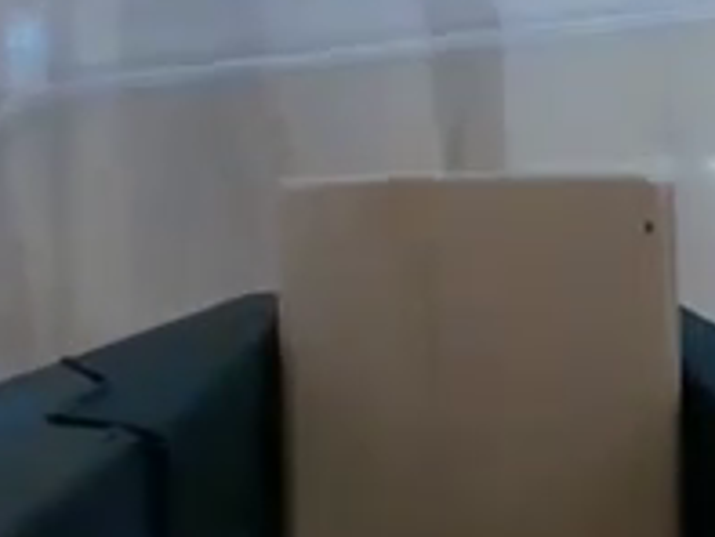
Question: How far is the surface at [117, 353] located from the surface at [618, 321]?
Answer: Approx. 3.6cm

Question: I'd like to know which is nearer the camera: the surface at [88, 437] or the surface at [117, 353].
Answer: The surface at [88, 437]

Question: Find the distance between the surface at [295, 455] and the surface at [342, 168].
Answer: Approx. 10.4cm

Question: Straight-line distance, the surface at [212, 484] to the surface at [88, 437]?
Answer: Approx. 1.4cm

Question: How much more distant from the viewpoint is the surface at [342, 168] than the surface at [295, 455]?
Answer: Approx. 9.9cm

